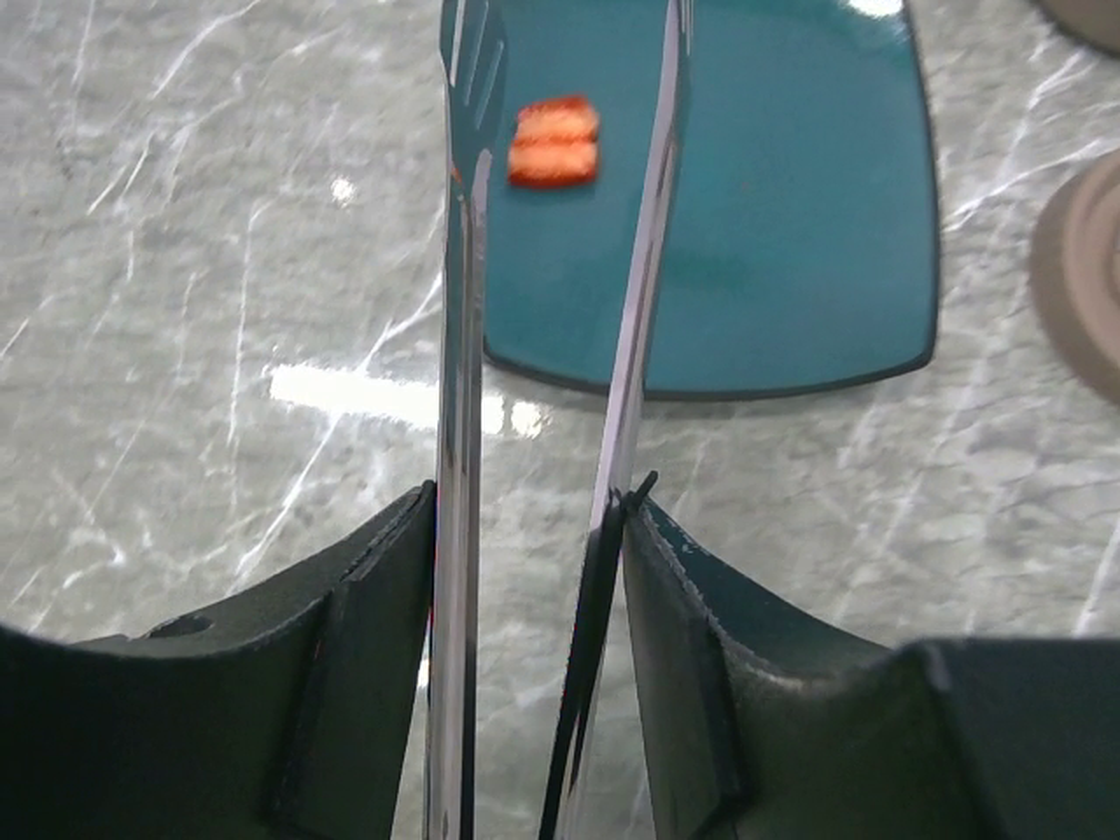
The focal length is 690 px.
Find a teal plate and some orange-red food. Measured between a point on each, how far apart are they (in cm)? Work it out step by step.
Teal plate: pixel (798, 270), depth ~ 26.2 cm
Orange-red food: pixel (553, 153), depth ~ 26.2 cm
Offset in the image plane ~ 10.4 cm
Depth offset = 26.2 - 26.2 = 0.0 cm
Total distance = sqrt(offset in the image plane**2 + depth offset**2) = sqrt(10.4**2 + 0.0**2) = 10.4 cm
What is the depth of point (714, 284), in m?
0.261
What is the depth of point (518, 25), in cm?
26.9
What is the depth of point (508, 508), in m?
0.260
